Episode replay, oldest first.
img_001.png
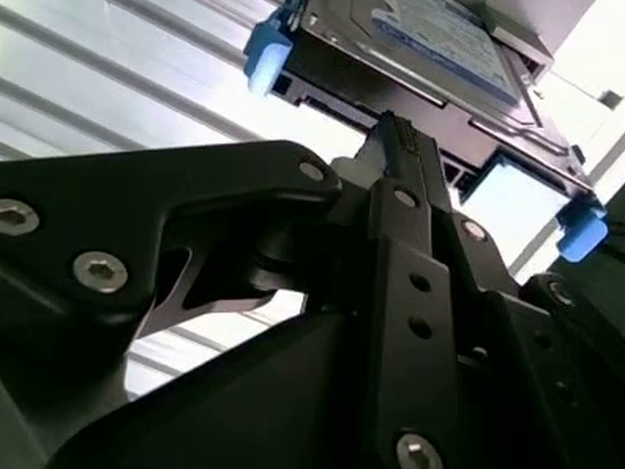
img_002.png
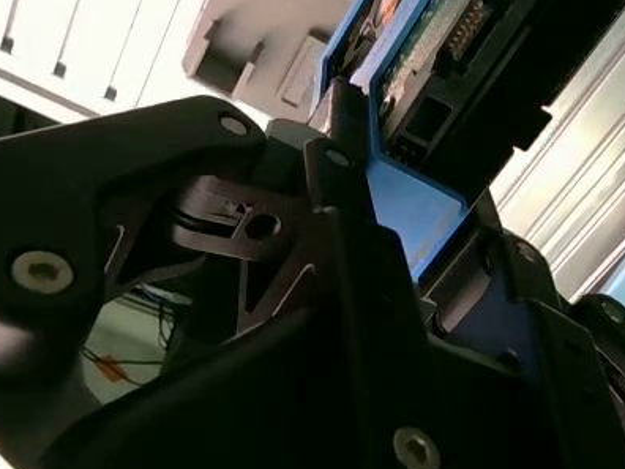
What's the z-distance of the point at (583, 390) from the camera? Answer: approx. 8.8 centimetres
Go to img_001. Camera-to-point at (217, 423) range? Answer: approx. 6.8 centimetres
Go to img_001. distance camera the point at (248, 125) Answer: approx. 35.1 centimetres
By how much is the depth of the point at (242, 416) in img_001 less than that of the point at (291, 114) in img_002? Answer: 39.8 centimetres
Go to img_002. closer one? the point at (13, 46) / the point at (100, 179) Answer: the point at (100, 179)
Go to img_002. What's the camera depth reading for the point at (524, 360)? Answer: approx. 9.5 centimetres
